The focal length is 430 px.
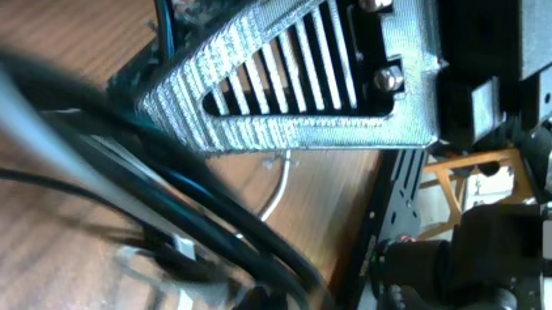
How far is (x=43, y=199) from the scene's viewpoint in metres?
0.221

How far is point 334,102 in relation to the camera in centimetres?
10.8

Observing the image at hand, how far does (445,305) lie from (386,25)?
293 millimetres

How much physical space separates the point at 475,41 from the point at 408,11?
2.1cm

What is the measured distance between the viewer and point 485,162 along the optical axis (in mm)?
1871

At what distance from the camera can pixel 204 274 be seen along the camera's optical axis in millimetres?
281

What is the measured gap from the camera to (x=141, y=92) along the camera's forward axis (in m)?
0.093

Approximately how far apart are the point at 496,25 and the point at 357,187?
0.347 m

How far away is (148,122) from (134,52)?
0.642ft

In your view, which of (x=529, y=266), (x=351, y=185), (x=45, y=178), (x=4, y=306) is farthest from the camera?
(x=351, y=185)

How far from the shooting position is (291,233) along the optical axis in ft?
1.142

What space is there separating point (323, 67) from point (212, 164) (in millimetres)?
206

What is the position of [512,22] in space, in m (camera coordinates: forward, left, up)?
(0.095, -0.056, 0.032)

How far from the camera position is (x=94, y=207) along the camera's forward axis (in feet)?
0.781

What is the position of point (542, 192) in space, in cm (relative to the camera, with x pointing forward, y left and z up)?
(168.8, -114.6, -16.3)

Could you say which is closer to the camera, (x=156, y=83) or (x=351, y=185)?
(x=156, y=83)

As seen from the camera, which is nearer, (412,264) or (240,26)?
(240,26)

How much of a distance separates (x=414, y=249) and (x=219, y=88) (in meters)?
0.310

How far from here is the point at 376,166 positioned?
47.3cm

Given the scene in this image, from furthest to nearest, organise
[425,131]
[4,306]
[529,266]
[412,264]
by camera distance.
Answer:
[412,264], [529,266], [4,306], [425,131]

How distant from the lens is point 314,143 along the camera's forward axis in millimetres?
108

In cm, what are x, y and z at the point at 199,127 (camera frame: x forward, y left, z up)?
(9.7, 1.6, 0.6)

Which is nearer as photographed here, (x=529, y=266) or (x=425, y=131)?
(x=425, y=131)
